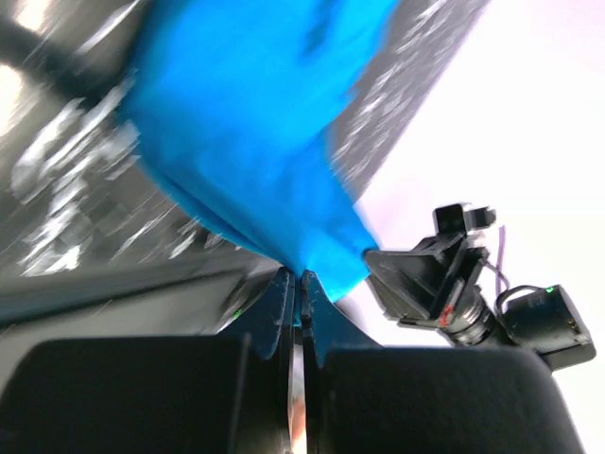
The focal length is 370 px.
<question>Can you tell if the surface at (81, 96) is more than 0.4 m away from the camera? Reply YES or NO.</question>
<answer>NO</answer>
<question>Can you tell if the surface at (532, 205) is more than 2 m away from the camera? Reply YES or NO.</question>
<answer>NO</answer>
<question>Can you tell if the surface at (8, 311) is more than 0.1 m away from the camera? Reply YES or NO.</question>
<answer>YES</answer>
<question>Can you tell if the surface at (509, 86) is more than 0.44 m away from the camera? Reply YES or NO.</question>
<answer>YES</answer>
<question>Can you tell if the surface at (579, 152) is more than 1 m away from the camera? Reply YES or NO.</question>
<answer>NO</answer>
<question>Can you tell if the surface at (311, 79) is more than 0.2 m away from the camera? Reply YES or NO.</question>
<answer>YES</answer>
